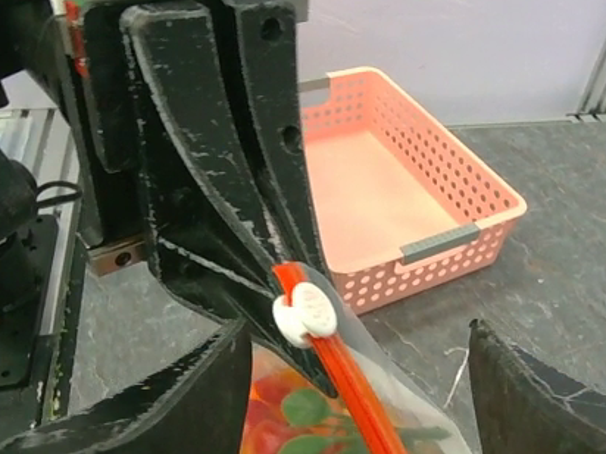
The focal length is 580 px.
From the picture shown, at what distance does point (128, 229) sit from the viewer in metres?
0.214

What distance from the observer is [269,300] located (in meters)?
0.185

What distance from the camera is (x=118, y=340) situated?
49.8 centimetres

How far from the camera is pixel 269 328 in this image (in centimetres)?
19.5

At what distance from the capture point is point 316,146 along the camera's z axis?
2.347 feet

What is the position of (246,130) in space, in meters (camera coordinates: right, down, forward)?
(-0.017, -0.030, 0.181)

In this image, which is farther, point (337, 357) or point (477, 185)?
point (477, 185)

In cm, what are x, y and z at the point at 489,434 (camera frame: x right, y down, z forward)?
(3.9, 4.4, 11.5)

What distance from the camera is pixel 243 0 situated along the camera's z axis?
0.172 m

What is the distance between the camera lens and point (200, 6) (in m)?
0.164

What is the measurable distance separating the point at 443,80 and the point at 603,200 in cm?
28.1

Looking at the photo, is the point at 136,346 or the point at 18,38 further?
the point at 136,346

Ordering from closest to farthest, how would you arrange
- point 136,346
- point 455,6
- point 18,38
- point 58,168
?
point 18,38
point 136,346
point 58,168
point 455,6

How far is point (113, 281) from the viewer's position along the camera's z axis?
547 millimetres

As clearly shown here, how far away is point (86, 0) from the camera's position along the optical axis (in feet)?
0.518

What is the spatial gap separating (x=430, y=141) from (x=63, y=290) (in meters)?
0.396

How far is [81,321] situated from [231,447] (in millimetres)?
431

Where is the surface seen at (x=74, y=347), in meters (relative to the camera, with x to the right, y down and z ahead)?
(-0.189, 0.101, 0.493)

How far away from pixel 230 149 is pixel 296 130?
25mm

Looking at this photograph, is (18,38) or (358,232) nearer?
(18,38)

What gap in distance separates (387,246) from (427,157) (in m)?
0.122

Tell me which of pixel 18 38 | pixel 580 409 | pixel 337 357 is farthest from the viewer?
pixel 18 38

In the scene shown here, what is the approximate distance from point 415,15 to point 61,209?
1.577ft
